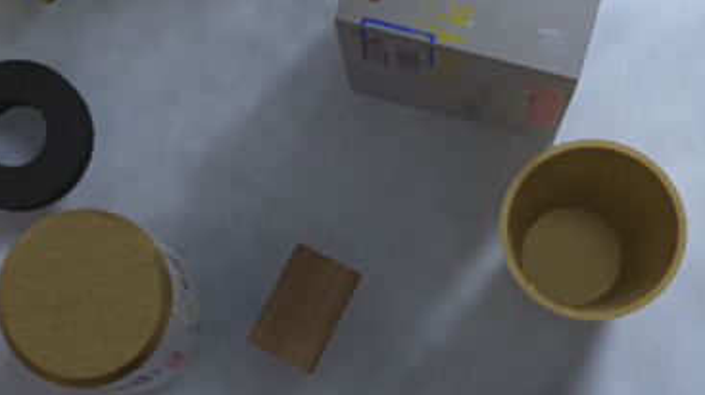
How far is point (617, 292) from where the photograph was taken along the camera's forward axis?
77.1cm

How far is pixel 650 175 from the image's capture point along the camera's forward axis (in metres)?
0.707

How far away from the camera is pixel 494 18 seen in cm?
67.6

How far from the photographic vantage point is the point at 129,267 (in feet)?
2.321

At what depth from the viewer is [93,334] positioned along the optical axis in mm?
704

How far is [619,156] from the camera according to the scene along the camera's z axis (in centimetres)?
70.9

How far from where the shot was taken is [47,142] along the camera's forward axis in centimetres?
80.9

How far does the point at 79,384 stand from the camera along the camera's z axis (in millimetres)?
704

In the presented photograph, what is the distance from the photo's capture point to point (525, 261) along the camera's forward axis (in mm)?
807
